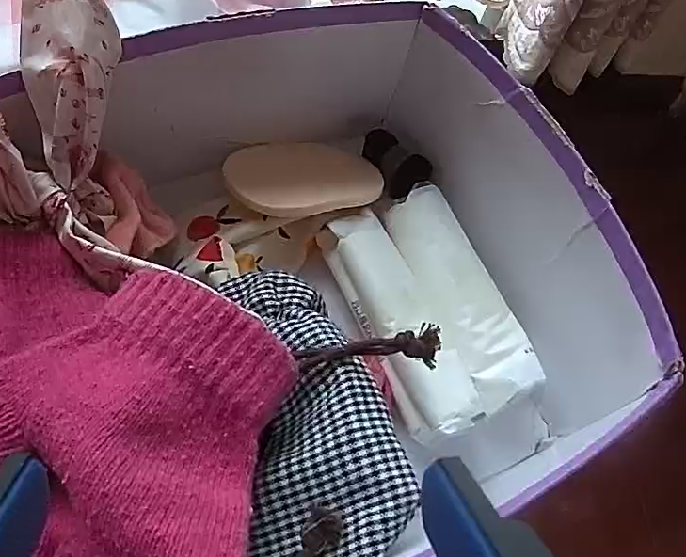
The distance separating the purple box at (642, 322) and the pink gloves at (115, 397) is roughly 22.8 centimetres.
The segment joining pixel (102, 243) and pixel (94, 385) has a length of 8.9 centimetres.
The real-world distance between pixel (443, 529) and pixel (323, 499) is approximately 10.6 centimetres.
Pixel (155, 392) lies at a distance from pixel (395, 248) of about 18.0 centimetres.
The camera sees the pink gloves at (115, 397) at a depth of 17.5 centimetres.
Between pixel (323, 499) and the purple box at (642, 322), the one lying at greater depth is the purple box at (642, 322).
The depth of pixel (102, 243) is 24.5 centimetres.
